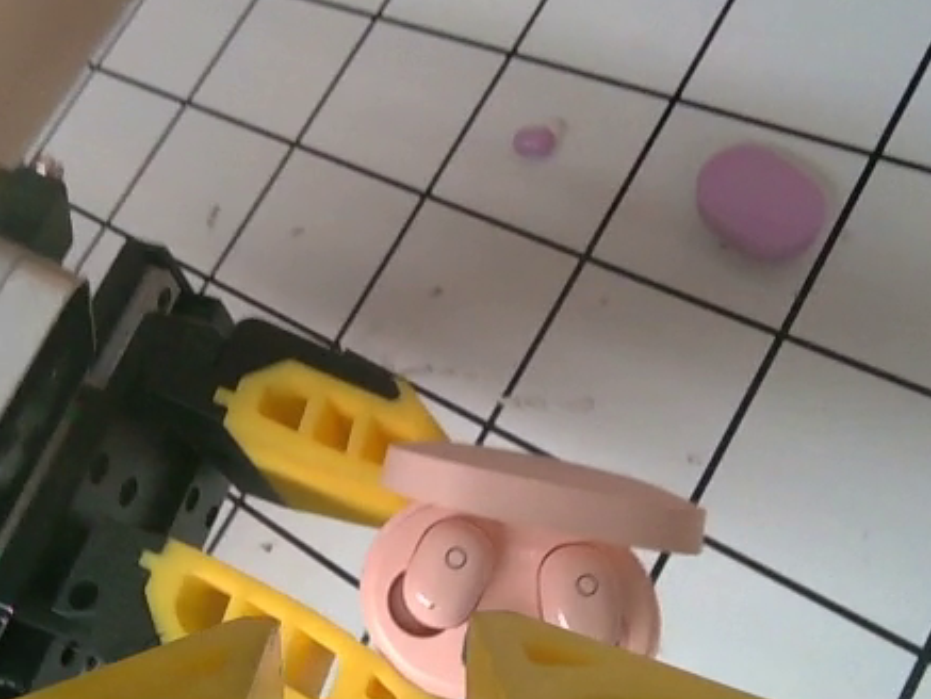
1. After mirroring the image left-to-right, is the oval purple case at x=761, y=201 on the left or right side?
left
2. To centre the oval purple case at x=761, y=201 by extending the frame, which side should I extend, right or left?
right
